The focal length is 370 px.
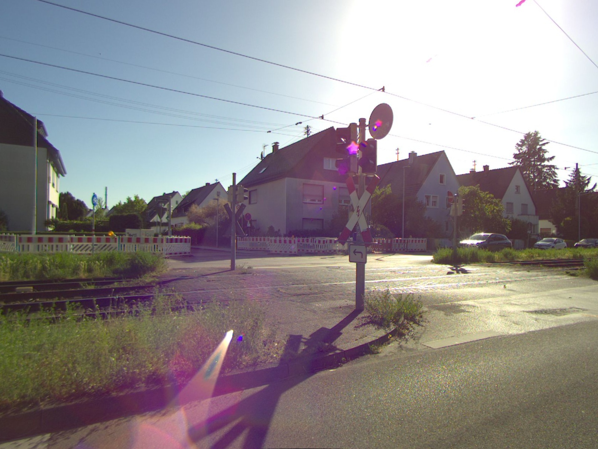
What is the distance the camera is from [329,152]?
36011 mm

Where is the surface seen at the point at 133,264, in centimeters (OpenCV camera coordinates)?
(-518, 120, 1165)

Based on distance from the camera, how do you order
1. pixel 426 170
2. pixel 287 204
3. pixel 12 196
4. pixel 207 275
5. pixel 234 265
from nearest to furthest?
pixel 207 275 → pixel 234 265 → pixel 12 196 → pixel 287 204 → pixel 426 170

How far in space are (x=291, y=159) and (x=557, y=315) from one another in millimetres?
30133

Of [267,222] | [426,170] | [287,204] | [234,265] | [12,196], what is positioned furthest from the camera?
[426,170]

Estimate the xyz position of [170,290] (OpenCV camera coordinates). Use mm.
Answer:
(-2767, 1362, 7976)

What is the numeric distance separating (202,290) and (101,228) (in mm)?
16149

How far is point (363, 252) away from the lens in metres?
6.51

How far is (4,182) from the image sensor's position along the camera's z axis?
937 inches

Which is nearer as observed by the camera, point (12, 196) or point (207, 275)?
point (207, 275)

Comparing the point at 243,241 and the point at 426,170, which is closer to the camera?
the point at 243,241

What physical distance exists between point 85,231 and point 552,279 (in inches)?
864

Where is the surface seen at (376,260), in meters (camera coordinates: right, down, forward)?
(3.61, 1.61, 17.11)

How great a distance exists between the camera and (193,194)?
63785 millimetres

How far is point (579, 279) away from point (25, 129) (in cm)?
3050

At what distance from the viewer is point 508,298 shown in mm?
8009

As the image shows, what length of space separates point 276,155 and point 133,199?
42533mm

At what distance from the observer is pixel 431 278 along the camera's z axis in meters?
10.4

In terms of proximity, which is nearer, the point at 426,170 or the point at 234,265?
the point at 234,265

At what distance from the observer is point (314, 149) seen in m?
35.2

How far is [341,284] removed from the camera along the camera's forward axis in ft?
30.3

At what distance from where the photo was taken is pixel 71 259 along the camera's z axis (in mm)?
11139

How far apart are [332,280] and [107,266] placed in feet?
22.4
